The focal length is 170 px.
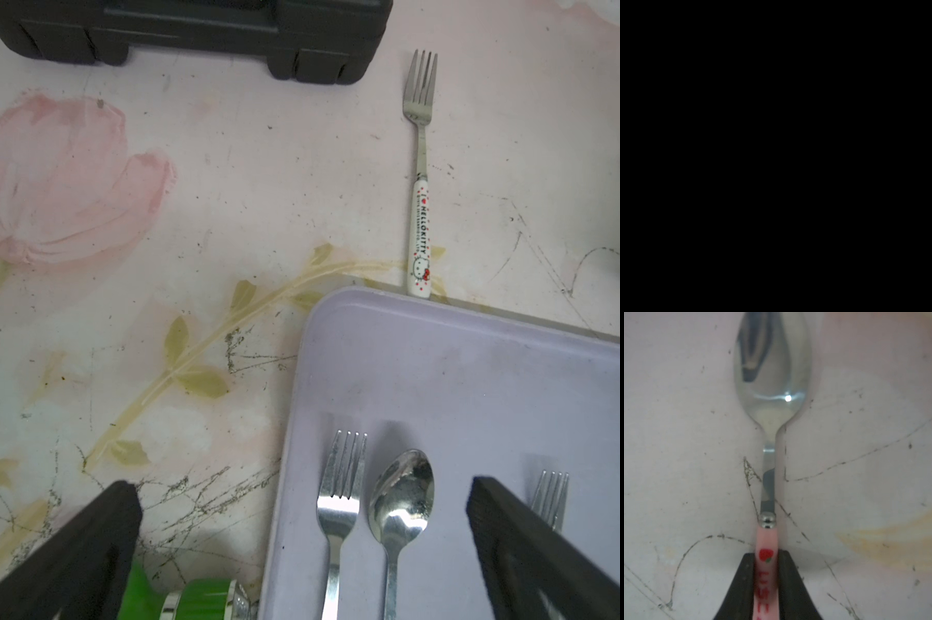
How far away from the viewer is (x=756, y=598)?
3.49 inches

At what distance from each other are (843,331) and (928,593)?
136 millimetres

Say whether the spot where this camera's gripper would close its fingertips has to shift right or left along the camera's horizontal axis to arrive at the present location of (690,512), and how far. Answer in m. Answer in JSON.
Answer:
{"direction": "left", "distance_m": 0.044}

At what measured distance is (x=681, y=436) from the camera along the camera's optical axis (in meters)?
0.090

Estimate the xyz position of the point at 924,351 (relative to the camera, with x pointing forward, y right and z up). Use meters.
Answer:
(0.086, 0.068, 0.050)

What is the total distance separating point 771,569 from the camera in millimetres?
89

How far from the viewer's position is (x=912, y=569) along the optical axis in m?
0.100

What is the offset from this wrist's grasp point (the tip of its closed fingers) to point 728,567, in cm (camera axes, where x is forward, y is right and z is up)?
(0.5, -2.2, -0.7)

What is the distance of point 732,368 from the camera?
0.283 feet

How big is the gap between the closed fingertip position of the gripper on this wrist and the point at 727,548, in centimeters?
2.3

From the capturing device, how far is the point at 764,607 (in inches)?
3.48

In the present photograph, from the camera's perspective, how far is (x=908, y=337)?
0.279 ft

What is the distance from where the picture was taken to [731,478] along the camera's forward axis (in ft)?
0.307

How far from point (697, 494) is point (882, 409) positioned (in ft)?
0.347

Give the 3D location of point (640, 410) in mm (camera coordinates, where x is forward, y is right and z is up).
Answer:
(89, -76, 28)

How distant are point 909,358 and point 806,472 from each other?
70mm

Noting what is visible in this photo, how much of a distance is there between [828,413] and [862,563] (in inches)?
3.08

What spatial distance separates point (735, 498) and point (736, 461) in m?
0.019

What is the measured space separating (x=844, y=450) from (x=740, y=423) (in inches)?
2.19

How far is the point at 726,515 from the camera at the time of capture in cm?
9.6

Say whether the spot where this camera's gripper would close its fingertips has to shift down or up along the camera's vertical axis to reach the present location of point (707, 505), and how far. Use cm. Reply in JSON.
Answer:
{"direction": "up", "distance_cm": 2.8}

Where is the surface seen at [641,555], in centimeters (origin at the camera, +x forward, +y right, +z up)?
(10.0, -8.4, -5.1)
